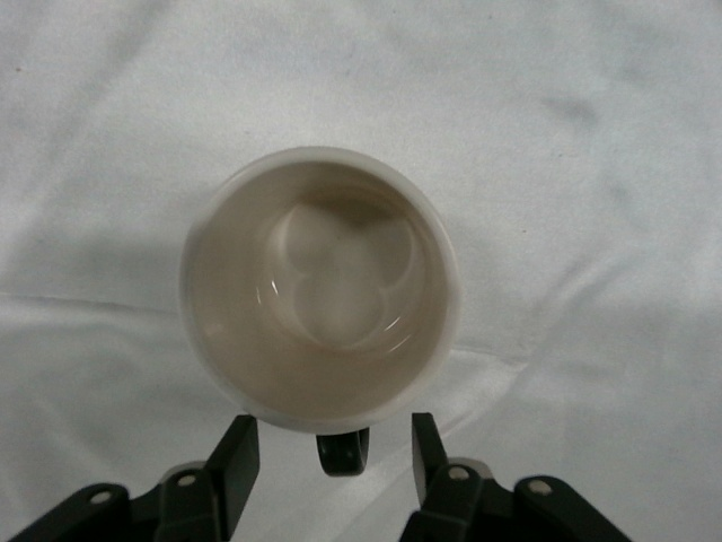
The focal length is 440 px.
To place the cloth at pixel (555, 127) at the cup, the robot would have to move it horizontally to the left in the image.
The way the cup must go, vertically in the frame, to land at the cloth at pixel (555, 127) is up.
